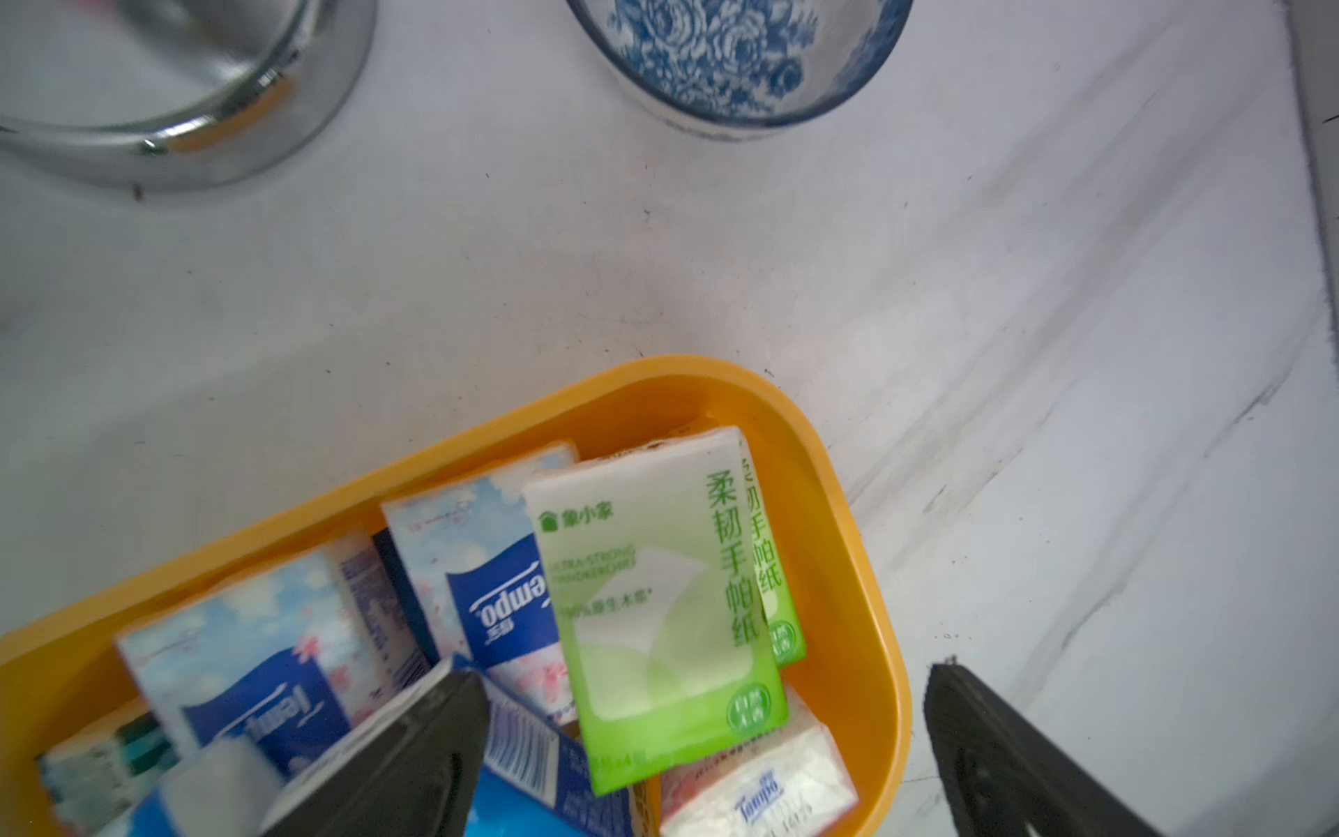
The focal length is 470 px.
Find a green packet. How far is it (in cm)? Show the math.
Pixel: (644, 527)
Opposite edges: (559, 635), (758, 588)
Apparent size = √((758 − 559)² + (635 − 588)²) = 204 px
Physical size ≈ 5.0 cm
Depth = focal length × physical size ÷ apparent size = 470 × 5.0 ÷ 204 = 11.5 cm
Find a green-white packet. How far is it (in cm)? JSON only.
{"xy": [783, 620], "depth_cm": 14.2}
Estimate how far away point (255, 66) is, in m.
0.141
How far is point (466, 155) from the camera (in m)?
0.168
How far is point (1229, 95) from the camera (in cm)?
23.0
